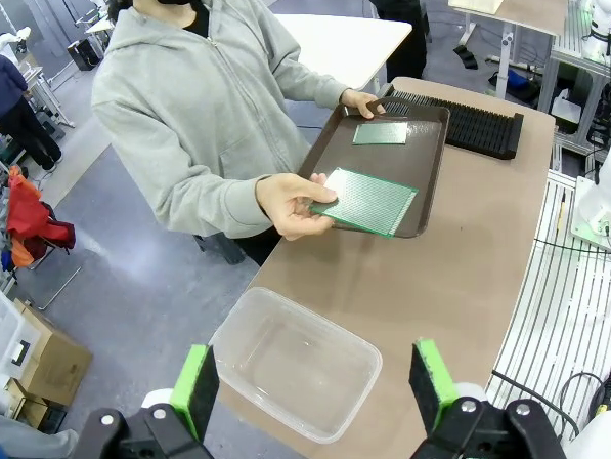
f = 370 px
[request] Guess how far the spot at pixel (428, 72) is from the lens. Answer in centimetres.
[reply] 265.8 centimetres
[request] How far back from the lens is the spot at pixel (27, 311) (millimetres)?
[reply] 1681 millimetres
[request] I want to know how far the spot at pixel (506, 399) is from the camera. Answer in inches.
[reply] 28.0 inches
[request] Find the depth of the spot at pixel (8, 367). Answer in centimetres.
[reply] 137.1 centimetres
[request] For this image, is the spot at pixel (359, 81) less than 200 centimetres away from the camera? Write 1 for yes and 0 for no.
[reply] 1
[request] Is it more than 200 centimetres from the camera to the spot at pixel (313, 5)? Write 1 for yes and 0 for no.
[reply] 1
